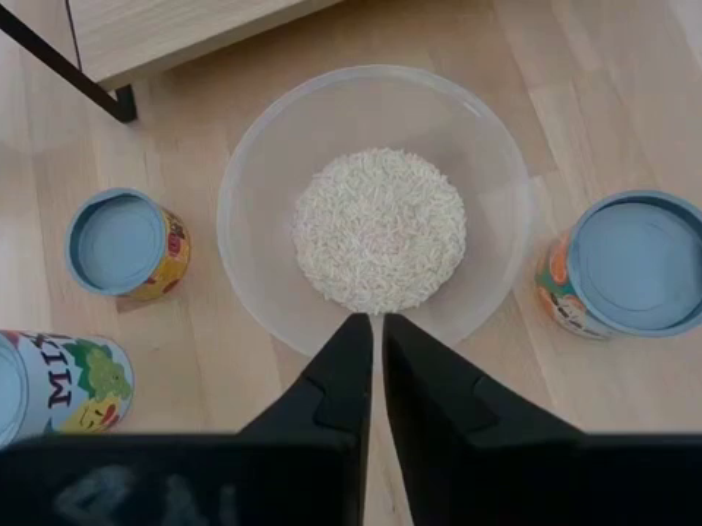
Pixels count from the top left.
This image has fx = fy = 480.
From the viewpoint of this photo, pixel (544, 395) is 25.6 centimeters away.
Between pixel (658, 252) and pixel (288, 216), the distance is 18.5 centimeters.
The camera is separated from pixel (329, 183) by 28.2 centimeters.
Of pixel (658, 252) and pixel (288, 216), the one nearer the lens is pixel (658, 252).
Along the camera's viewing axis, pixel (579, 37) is 29.2 centimeters out.
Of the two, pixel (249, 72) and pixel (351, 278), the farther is pixel (249, 72).
